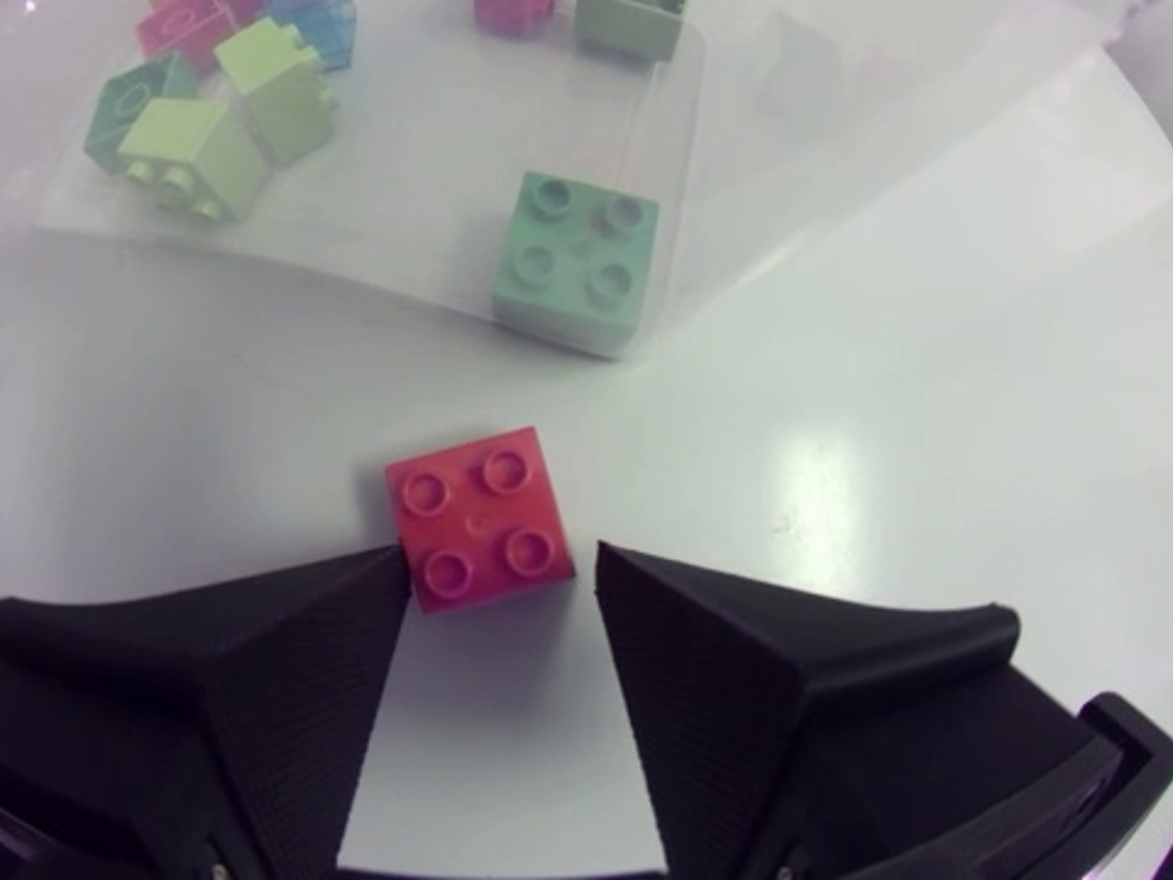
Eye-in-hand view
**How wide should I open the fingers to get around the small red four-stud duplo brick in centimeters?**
3.3 centimeters

